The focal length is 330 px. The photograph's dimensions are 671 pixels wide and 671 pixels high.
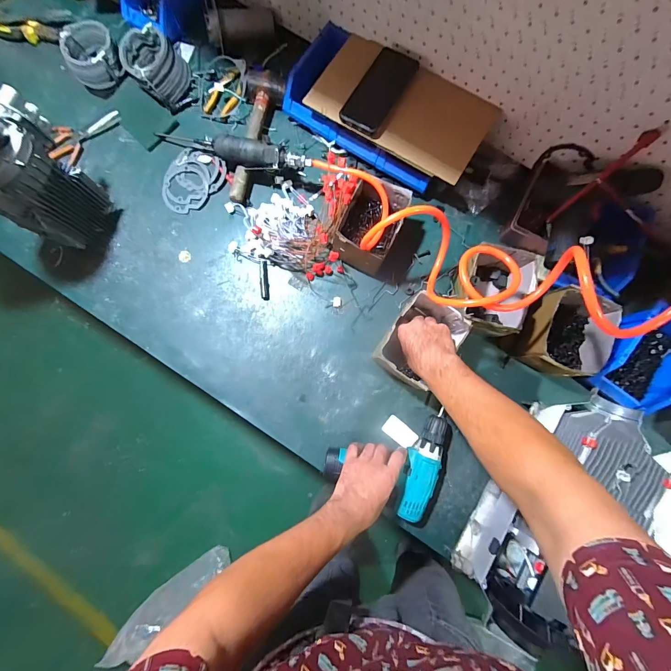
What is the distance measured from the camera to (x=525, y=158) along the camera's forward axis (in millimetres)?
662

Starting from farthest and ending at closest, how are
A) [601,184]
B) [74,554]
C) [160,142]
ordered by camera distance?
[74,554]
[160,142]
[601,184]

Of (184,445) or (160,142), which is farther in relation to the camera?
(184,445)

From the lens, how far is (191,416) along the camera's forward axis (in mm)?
1361

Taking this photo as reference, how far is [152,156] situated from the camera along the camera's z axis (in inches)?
27.93

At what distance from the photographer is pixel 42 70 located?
723 millimetres

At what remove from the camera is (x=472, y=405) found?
15.45 inches

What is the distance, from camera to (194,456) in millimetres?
1336

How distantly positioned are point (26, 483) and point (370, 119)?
70.84 inches

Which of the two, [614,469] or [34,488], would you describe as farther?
[34,488]

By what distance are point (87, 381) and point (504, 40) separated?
5.548ft

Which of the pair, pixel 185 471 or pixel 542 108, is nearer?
pixel 542 108

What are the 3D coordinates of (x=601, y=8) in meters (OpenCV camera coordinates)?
(0.341, -0.419, 0.419)

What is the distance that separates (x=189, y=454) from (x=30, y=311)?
3.197 feet

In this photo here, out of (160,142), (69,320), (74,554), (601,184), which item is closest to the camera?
(601,184)

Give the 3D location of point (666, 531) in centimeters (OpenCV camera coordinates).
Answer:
(63.2, 37.4, 62.5)

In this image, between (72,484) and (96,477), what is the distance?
0.103m

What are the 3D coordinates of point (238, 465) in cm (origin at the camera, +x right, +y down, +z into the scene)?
(-39.4, 52.5, 132.3)

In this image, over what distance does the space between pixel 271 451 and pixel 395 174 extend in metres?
1.071

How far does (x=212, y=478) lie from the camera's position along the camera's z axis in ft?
4.377

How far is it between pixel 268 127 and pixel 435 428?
0.708m

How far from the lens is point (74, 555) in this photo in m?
1.237

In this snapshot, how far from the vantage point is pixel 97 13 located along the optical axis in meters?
0.759
